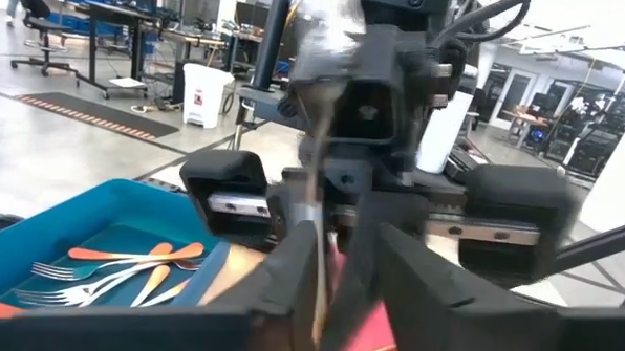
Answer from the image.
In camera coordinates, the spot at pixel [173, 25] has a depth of 4.52 m.
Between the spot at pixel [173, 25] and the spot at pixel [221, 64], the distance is 0.78 m.
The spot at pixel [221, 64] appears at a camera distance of 4.94 m.
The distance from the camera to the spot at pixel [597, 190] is 3.61 m.
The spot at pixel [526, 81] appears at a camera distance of 4.62 m.
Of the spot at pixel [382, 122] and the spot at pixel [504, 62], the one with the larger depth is the spot at pixel [504, 62].
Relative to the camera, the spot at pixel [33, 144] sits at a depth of 2.50 m.
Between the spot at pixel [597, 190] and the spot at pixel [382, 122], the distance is 4.62 m.
